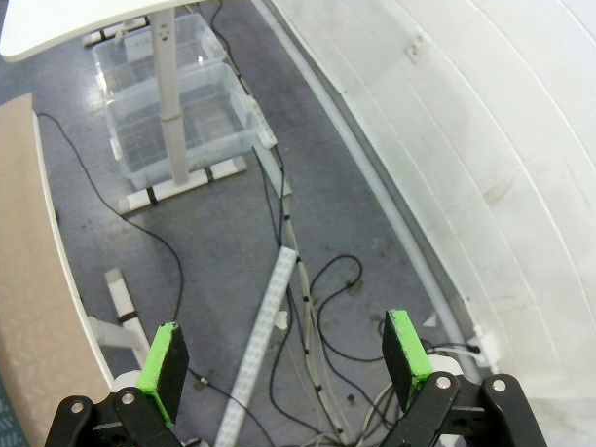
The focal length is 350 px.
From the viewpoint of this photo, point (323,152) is 1452 mm away.
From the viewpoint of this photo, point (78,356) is 265 mm away.
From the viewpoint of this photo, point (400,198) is 1373 mm away.
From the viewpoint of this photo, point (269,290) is 1199 mm away.
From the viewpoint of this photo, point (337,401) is 1118 mm away.
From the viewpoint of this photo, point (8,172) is 303 mm away.
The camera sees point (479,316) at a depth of 1180 mm.
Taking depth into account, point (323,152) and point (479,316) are 904 mm apart.
